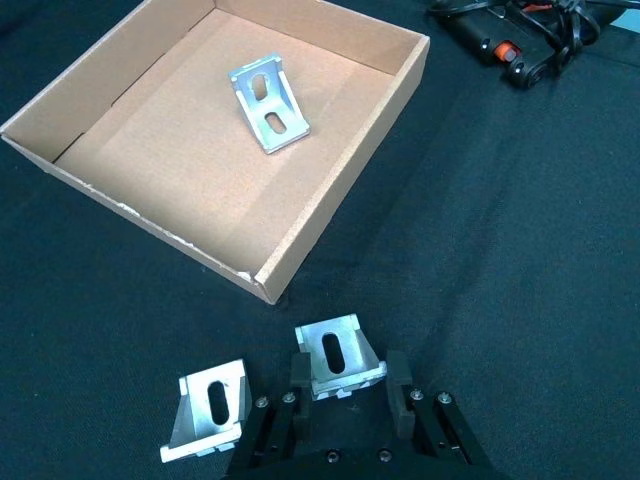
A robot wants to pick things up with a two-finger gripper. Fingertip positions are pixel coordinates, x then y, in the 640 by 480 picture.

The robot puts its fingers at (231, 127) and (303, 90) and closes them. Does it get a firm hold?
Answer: Yes

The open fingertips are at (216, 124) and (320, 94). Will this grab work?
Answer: Yes

